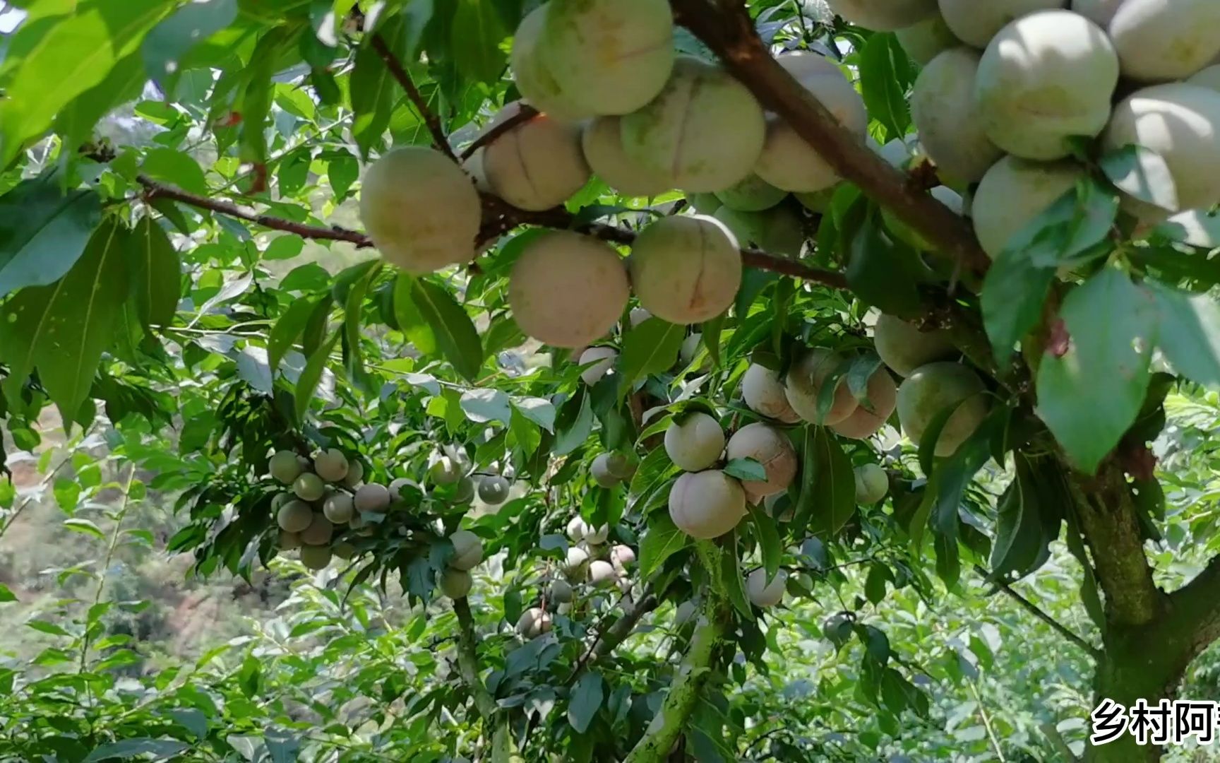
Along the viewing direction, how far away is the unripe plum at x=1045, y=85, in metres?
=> 0.48 m.
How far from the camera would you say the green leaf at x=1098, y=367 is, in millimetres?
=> 437 mm.
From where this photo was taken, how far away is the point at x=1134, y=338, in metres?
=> 0.44 m.
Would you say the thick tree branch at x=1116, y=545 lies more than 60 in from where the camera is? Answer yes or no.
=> No.
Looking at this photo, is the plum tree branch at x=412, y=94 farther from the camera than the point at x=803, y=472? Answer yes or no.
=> No.
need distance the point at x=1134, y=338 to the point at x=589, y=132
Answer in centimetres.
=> 23 cm.
